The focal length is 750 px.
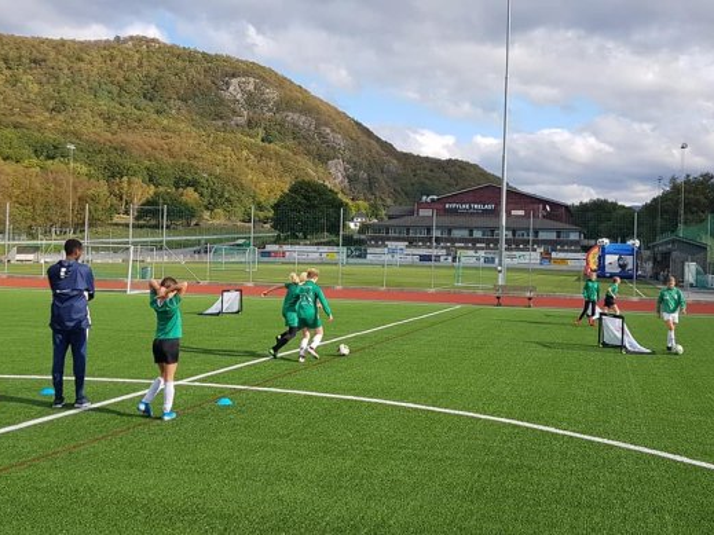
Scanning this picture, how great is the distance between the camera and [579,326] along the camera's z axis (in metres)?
21.7

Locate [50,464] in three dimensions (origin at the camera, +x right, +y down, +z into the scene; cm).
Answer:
(-256, 166, 659)

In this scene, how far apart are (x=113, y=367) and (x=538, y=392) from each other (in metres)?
6.68

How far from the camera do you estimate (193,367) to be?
40.5ft

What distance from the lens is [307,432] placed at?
775cm

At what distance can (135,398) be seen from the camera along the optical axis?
381 inches

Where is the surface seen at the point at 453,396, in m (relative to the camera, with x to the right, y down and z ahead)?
(1.27, 1.71, 9.82)

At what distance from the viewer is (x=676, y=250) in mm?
58364

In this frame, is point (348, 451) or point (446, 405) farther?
point (446, 405)

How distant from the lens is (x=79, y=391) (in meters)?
9.01

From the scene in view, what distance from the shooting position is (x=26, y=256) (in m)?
53.5

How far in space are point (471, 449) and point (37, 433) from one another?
4.25 meters

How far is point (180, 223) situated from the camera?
195ft

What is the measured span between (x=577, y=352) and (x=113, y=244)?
3814 centimetres

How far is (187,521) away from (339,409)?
12.8 ft

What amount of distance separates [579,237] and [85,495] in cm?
7223

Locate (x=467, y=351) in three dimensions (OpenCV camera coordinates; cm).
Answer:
(222, 169, 1496)

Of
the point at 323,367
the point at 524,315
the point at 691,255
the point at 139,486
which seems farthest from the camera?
the point at 691,255

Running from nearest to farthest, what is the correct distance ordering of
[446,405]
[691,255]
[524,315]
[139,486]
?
[139,486], [446,405], [524,315], [691,255]

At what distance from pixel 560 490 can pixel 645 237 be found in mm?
56085

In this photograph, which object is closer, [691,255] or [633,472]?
[633,472]

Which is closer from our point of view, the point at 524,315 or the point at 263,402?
the point at 263,402

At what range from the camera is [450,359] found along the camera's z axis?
13.6 metres
